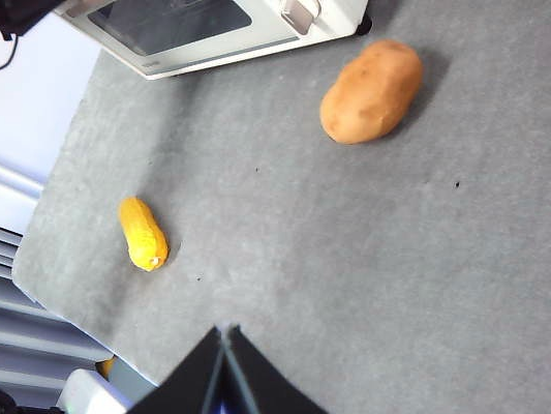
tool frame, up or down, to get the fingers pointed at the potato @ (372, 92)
up
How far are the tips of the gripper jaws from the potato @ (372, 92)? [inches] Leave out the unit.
12
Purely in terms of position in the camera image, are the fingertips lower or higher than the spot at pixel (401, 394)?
Higher.
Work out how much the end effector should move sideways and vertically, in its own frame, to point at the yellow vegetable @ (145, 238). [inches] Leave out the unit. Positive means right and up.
(-4, -5)
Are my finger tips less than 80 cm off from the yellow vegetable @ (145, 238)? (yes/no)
Yes.
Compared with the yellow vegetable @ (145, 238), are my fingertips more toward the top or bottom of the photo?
Bottom.
